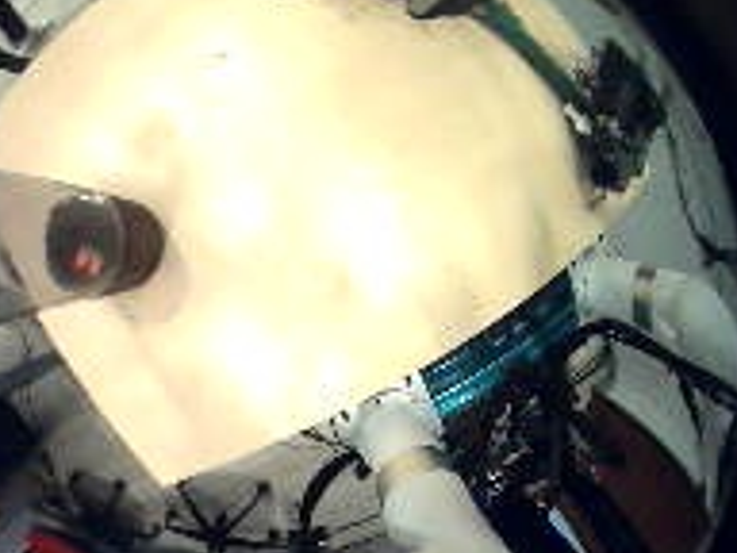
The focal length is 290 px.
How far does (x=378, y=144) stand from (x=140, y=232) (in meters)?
0.289

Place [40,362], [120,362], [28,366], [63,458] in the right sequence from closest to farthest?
1. [120,362]
2. [28,366]
3. [40,362]
4. [63,458]

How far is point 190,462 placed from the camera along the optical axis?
1.024ft

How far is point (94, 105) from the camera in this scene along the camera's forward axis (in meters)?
0.254

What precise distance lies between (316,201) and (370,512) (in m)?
1.673

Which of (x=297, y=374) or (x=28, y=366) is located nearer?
(x=297, y=374)

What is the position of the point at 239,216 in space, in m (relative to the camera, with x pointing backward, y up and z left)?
(-0.316, 0.075, 0.143)

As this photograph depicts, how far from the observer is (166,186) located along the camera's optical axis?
29.0cm

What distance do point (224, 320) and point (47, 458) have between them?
196.1cm

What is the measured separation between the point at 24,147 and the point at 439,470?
721 millimetres

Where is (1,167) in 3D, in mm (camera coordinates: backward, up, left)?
(-203, 242, 537)

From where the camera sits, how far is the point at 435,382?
45.6 cm

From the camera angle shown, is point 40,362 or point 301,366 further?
point 40,362

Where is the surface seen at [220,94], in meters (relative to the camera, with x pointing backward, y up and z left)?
(-0.302, 0.236, 0.153)

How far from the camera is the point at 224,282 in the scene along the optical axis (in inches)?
12.40

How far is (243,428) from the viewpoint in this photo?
33.1 centimetres

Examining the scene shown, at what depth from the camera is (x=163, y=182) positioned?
0.289 metres

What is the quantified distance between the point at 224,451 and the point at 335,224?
349 millimetres

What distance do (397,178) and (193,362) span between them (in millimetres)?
344

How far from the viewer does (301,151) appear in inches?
13.01

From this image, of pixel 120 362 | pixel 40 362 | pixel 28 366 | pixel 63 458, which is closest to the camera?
pixel 120 362

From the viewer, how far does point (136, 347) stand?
0.938ft

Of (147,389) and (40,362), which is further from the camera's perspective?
(40,362)
